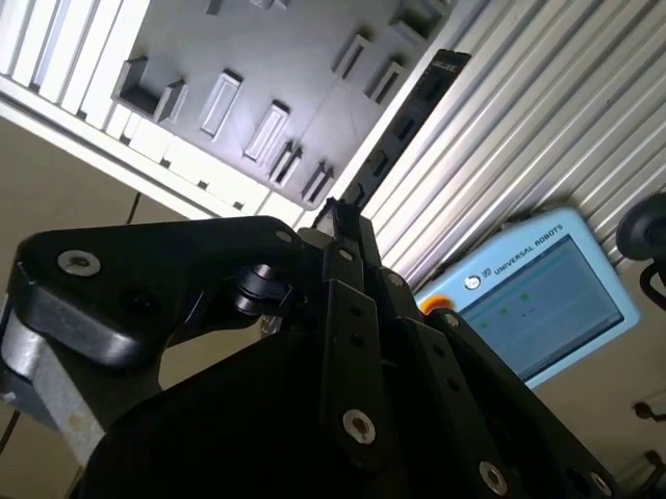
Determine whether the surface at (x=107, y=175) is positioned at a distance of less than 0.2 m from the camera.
No.
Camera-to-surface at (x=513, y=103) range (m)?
~0.380 m.
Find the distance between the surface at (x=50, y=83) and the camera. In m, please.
~0.351 m.
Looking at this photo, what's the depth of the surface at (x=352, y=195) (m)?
~0.166 m.
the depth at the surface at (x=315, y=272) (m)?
~0.113 m.
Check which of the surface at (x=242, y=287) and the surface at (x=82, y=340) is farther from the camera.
The surface at (x=242, y=287).
